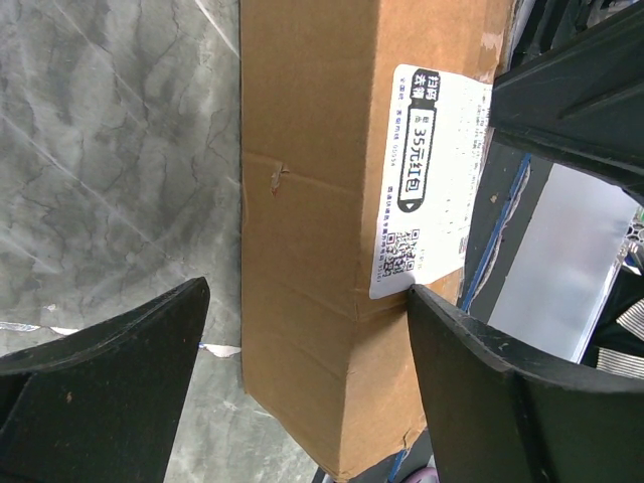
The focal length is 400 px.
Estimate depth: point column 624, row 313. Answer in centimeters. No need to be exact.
It's roughly 82 cm from the lens.
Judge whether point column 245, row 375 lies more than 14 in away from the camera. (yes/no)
no
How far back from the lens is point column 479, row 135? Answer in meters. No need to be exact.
About 0.14 m from the camera.
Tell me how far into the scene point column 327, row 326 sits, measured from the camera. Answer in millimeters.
I'd estimate 137 mm.
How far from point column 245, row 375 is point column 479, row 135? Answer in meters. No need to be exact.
It comes to 0.15 m.
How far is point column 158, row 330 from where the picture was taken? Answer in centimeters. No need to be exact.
It's about 11 cm away.
